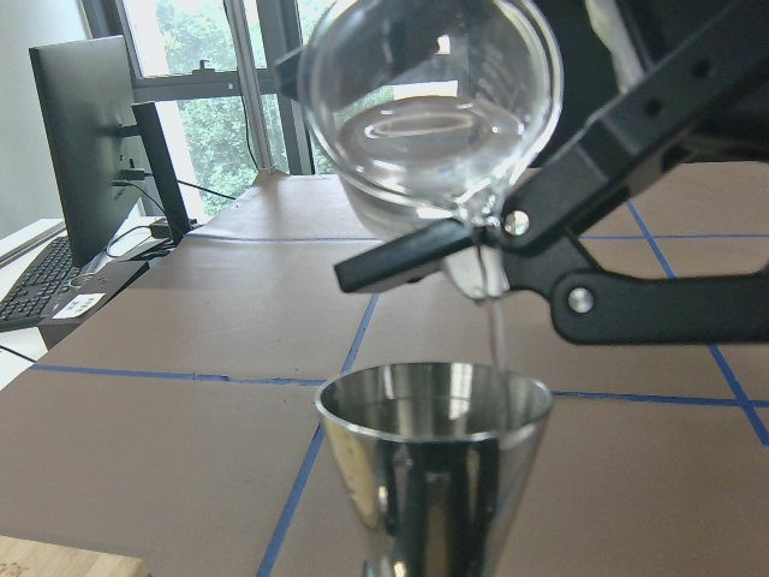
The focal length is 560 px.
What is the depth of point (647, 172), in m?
0.115
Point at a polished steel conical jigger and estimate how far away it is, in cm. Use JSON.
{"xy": [434, 453], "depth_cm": 17.2}
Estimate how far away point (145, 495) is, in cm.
48.8
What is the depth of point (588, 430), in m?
0.513
